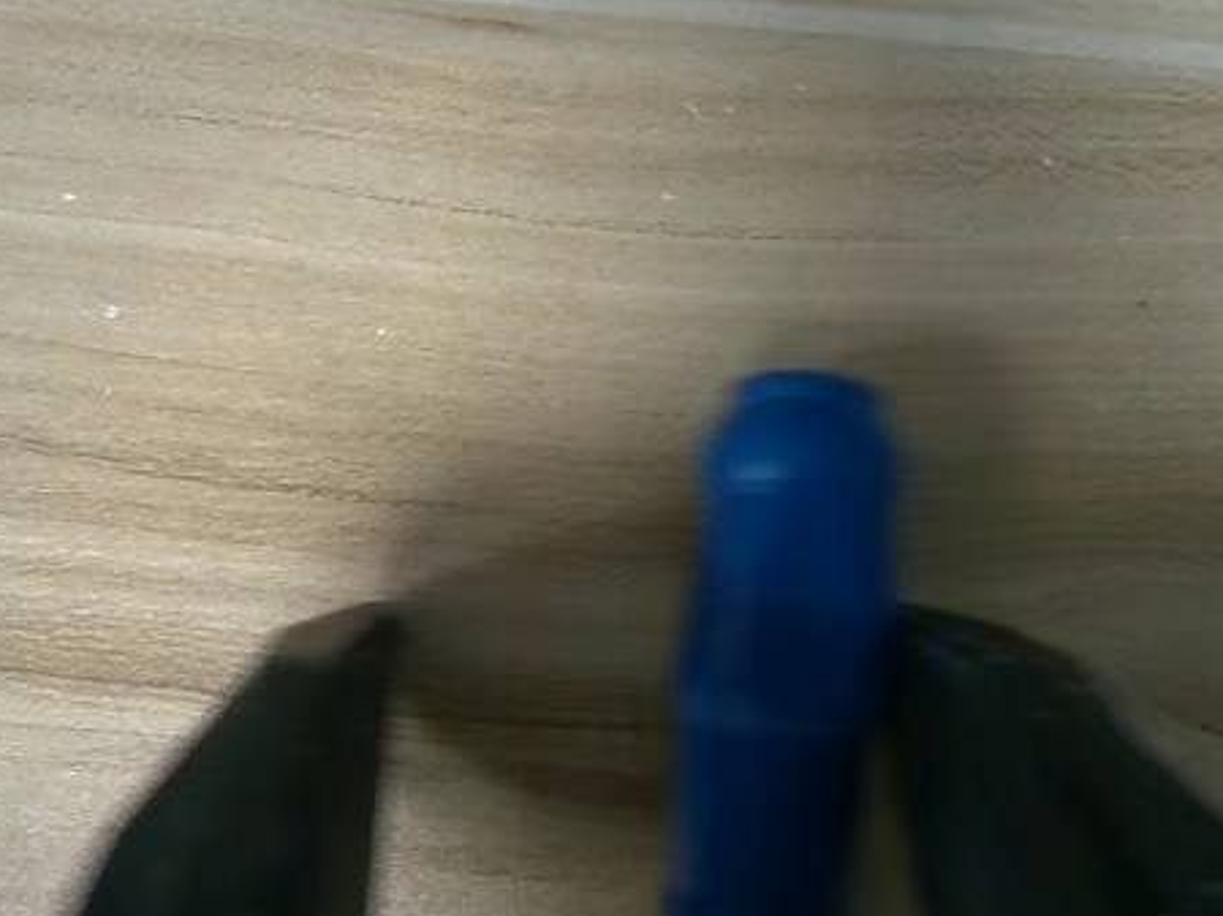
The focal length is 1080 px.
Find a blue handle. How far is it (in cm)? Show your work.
Location: (778, 737)
Edge pixels: (675, 747), (859, 769)
Apparent size = sqrt((859 - 675)**2 + (769 - 747)**2) = 185 px
True size ~ 1.6 cm
Distance from the camera = focal length * true size / apparent size = 1080 * 1.6 / 185 = 9.3 cm
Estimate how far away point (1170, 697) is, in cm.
10.4
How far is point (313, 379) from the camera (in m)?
0.112
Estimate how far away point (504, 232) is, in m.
0.113
